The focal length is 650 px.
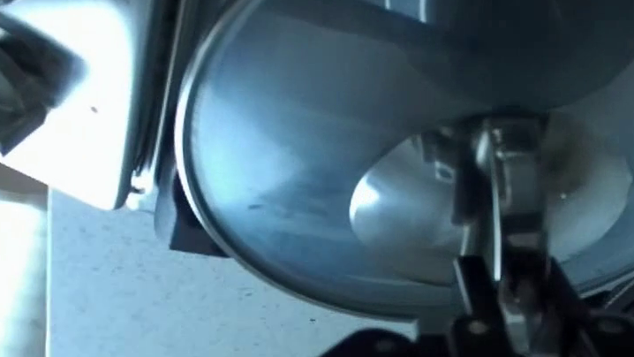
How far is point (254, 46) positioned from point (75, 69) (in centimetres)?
12.8

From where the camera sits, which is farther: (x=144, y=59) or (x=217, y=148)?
(x=144, y=59)

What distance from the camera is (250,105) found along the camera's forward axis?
0.566ft

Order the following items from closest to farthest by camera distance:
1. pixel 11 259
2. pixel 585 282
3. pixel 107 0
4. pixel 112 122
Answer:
pixel 585 282 < pixel 107 0 < pixel 112 122 < pixel 11 259

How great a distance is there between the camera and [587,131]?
0.176m

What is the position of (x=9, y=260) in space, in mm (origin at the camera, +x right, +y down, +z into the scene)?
(-473, 129, 1052)

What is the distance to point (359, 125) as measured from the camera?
177 millimetres

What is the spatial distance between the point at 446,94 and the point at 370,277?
0.067m

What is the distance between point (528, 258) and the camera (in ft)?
0.504

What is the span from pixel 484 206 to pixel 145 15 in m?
0.144

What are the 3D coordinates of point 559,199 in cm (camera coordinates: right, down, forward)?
(7.0, 0.6, 18.1)

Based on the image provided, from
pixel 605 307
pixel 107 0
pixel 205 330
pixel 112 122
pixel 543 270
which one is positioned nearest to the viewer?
pixel 543 270

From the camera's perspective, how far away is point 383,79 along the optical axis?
0.553 feet

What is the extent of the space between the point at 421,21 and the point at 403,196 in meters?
0.050

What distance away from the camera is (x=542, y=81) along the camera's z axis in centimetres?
16.8

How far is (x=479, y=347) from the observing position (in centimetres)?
11.5

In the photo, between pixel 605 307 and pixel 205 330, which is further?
pixel 205 330

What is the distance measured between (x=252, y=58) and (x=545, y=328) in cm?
9.5

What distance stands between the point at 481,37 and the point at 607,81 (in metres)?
0.039

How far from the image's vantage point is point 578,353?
0.380 feet

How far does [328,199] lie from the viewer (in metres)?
0.192

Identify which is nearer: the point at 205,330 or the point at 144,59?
the point at 144,59

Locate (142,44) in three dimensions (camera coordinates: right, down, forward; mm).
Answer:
(-64, -49, 252)
